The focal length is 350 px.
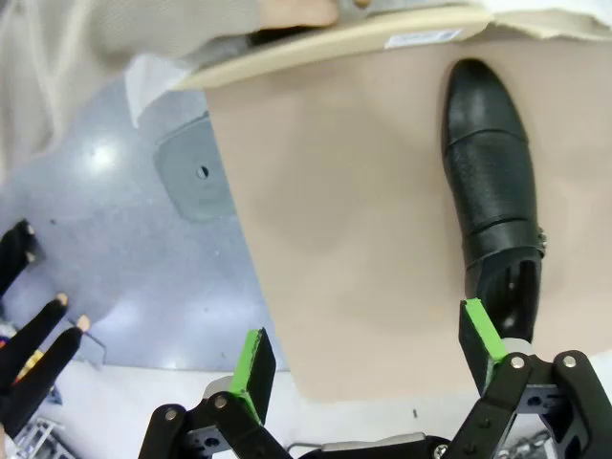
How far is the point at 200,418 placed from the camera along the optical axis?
91mm

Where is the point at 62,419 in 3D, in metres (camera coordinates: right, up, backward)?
(-2.766, -2.073, -2.796)

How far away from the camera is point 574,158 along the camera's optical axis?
0.287 metres

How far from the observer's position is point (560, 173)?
296 mm

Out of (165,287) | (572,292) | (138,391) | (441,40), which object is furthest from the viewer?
(138,391)

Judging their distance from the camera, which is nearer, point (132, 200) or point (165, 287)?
point (132, 200)

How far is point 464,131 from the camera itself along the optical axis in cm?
26.3

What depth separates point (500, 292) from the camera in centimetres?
29.9

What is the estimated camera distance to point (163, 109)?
1.238m

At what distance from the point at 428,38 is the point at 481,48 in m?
0.084

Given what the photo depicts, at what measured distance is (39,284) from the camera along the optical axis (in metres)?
1.835

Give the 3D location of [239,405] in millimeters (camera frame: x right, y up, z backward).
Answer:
(-20, -50, -92)

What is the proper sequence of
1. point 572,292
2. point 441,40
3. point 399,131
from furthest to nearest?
point 572,292 > point 399,131 > point 441,40

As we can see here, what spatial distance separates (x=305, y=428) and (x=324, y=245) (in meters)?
2.015

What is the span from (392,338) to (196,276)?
1322 mm

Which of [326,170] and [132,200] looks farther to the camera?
[132,200]

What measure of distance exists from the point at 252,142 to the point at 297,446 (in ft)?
7.607

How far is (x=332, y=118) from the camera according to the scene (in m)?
0.311

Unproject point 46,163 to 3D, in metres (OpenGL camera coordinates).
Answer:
(-1.375, 0.380, -1.426)

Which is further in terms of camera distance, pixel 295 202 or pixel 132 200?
pixel 132 200

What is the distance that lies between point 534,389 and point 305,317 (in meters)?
0.342

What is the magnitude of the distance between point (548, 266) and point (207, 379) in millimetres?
1961

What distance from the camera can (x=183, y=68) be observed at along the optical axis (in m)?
0.193
